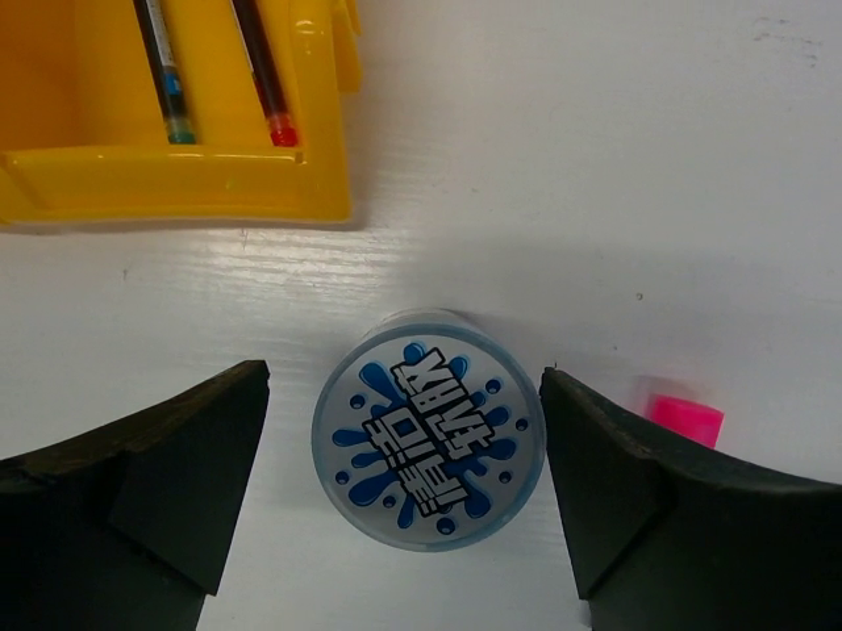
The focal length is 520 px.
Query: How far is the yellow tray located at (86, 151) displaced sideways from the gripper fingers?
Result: 0.100 metres left
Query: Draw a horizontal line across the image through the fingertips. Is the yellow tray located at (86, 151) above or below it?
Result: above
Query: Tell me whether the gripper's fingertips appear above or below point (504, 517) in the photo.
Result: above
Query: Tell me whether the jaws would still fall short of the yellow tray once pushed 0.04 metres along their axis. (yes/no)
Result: yes
